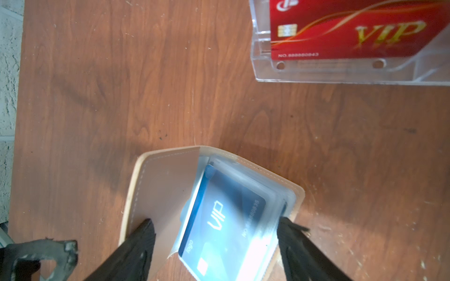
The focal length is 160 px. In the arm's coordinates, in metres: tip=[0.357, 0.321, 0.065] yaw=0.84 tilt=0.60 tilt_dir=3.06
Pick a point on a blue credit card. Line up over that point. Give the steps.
Blue credit card: at (228, 208)
Where the gripper would land: (233, 208)
Gap right in the image ≈ -0.004 m
Gap up in the image ≈ -0.001 m
Image right, in the arm's axes = (cos(yaw), sin(yaw)) = (cos(0.84), sin(0.84)) = (0.667, 0.745)
Image up, in the arm's axes = (-sin(yaw), cos(yaw)) = (-0.745, 0.667)
Move = gap right × image right + gap up × image up = -0.004 × (0.667, 0.745) + (-0.001) × (-0.745, 0.667) = (-0.002, -0.004) m
New position = tip + move = (0.357, 0.321) + (-0.002, -0.004) = (0.355, 0.317) m
Distance to move = √((-0.002)² + (-0.004)²) = 0.004 m
Lined up before the move (within 0.02 m)? 0.004 < 0.02, so yes
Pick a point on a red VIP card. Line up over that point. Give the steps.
Red VIP card: at (316, 28)
Where the gripper would land: (233, 208)
Gap right in the image ≈ 0.054 m
Gap up in the image ≈ 0.113 m
Image right, in the arm's axes = (cos(yaw), sin(yaw)) = (cos(0.84), sin(0.84)) = (0.667, 0.745)
Image up, in the arm's axes = (-sin(yaw), cos(yaw)) = (-0.745, 0.667)
Move = gap right × image right + gap up × image up = 0.054 × (0.667, 0.745) + 0.113 × (-0.745, 0.667) = (-0.048, 0.116) m
New position = tip + move = (0.357, 0.321) + (-0.048, 0.116) = (0.309, 0.437) m
Distance to move = √((-0.048)² + 0.116²) = 0.126 m
Lined up before the move (within 0.02 m)? 0.126 ≥ 0.02, so no
